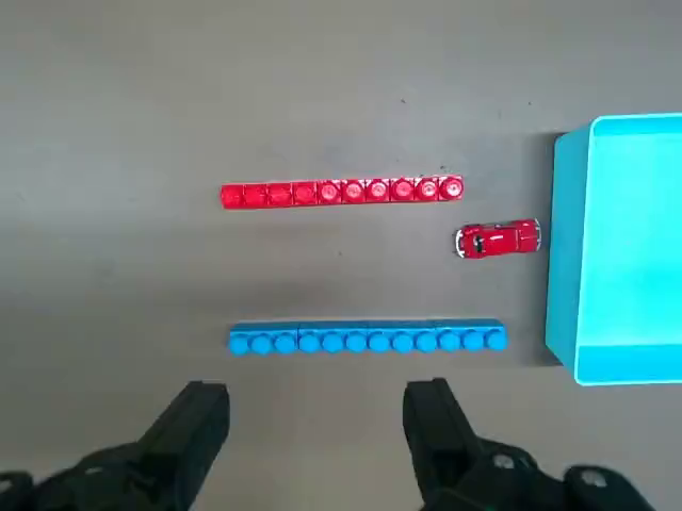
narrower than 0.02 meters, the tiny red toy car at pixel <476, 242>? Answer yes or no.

no

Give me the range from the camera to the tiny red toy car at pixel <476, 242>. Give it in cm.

54.1

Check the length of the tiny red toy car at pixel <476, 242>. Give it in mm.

111

